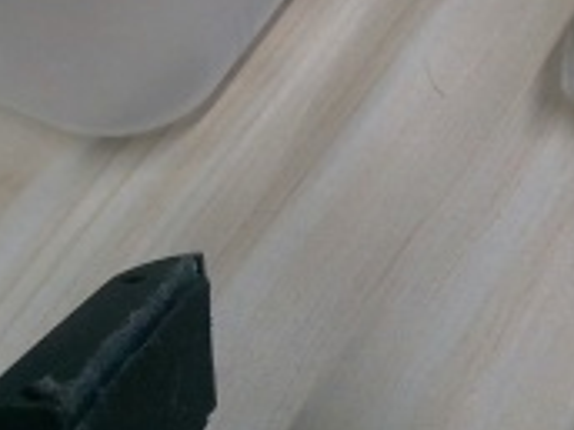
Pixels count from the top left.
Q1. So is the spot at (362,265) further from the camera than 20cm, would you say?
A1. no

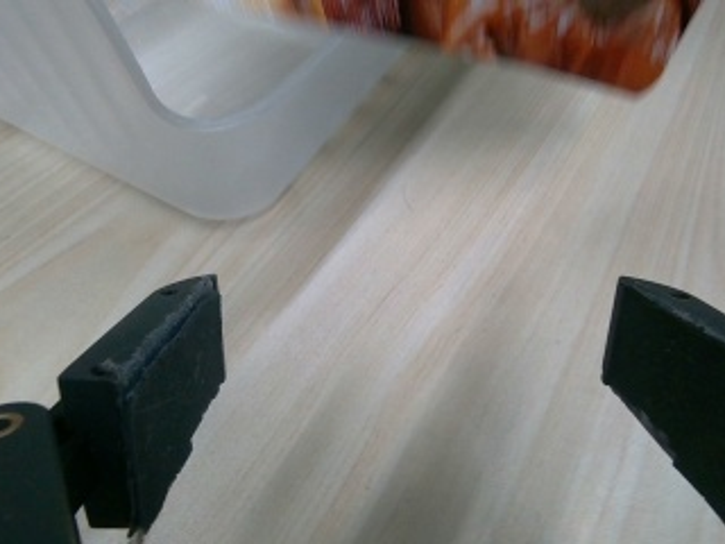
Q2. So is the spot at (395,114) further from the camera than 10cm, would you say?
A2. yes

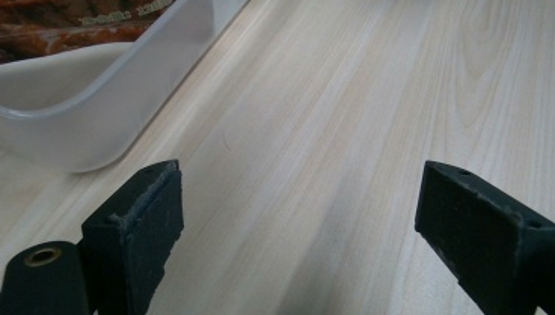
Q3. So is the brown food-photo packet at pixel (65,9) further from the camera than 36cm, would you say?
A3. no

